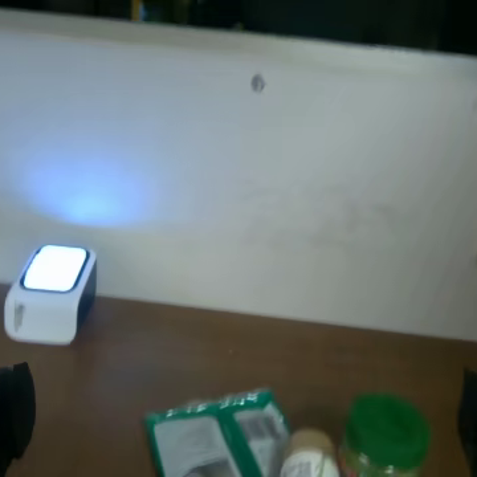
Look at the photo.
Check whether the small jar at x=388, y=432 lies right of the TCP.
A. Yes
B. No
A
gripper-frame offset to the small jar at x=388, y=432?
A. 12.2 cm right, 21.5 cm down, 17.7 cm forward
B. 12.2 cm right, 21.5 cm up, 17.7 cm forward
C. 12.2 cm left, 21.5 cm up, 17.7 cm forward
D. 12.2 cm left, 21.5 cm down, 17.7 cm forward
A
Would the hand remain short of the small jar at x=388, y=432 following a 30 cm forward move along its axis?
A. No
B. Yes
A
